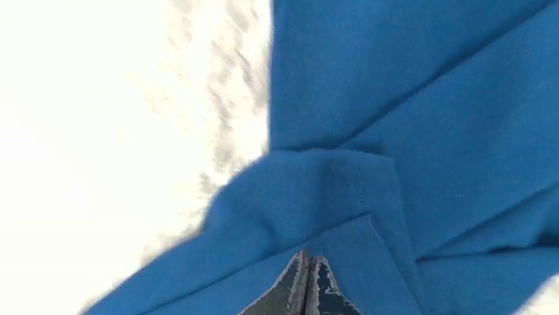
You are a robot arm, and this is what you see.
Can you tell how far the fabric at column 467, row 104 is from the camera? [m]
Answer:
Approximately 0.186 meters.
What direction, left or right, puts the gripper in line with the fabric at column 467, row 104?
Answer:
Right.
